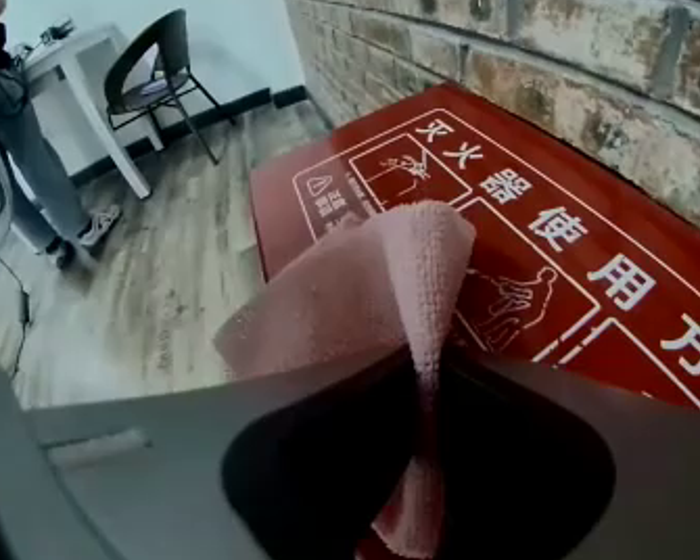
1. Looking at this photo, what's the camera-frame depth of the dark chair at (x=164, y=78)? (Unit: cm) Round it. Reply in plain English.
The dark chair at (x=164, y=78) is at a depth of 125 centimetres.
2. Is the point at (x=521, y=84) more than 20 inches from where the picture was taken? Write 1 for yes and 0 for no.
0
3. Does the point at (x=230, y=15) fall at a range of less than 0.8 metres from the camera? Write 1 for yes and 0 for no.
0
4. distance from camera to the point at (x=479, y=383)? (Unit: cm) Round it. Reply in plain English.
From the viewpoint of this photo, the point at (x=479, y=383) is 8 centimetres away.
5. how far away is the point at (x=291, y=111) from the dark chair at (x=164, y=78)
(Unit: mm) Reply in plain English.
Between the dark chair at (x=164, y=78) and the point at (x=291, y=111), the distance is 667 millimetres.
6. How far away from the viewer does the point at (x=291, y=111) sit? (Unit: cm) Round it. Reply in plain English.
Along the camera's viewing axis, the point at (x=291, y=111) is 158 centimetres out.
